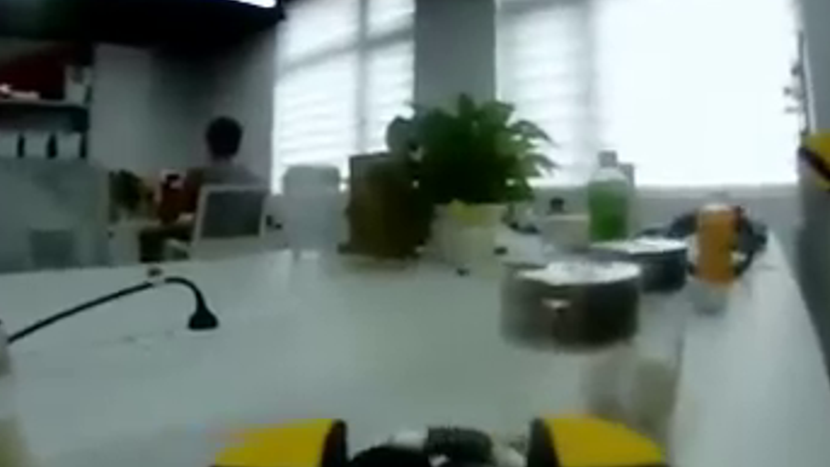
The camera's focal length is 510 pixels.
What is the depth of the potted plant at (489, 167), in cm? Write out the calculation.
True span ≈ 28.5 cm
Edges: (422, 195), (543, 146)
Span in the image = sqrt((543 - 422)^2 + (195 - 146)^2) = 131 px
Depth = focal length * true span / span in the image = 510 * 28.5 / 131 = 111.0 cm
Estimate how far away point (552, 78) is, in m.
2.739
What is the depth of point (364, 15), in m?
3.721
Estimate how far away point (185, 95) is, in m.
5.008
